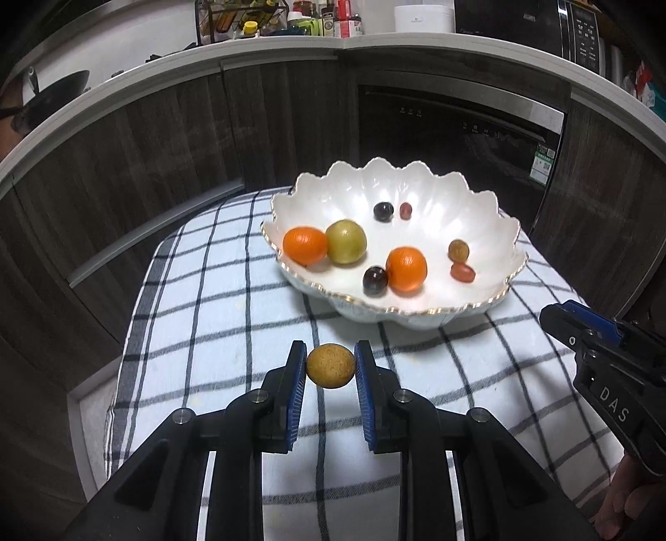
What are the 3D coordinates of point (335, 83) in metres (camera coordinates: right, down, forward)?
(0.017, -0.615, 0.612)

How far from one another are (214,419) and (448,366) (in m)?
0.196

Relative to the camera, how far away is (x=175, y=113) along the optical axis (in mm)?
413

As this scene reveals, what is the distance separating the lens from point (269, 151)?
0.642m

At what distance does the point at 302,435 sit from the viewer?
16.8 centimetres

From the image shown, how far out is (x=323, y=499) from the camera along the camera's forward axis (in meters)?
0.131

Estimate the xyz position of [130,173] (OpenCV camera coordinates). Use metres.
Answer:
(-0.470, -0.257, 0.423)

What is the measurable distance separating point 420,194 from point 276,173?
0.500m

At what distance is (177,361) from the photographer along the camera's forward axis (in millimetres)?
210

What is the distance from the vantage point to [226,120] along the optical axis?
1.674ft

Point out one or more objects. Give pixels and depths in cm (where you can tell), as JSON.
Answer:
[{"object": "black pan", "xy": [50, 96]}, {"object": "green fruit", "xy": [345, 242], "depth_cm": 26.3}, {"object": "white scalloped bowl", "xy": [478, 232], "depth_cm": 28.4}, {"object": "small tan round fruit", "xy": [330, 366], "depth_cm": 10.9}]

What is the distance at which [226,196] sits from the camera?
2.087ft

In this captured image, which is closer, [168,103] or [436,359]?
[436,359]

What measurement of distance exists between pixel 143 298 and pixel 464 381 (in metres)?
0.365

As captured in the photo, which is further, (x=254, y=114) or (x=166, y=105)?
(x=254, y=114)

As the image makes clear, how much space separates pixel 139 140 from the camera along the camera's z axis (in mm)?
394

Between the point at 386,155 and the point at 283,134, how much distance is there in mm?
318

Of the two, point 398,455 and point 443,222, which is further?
point 443,222
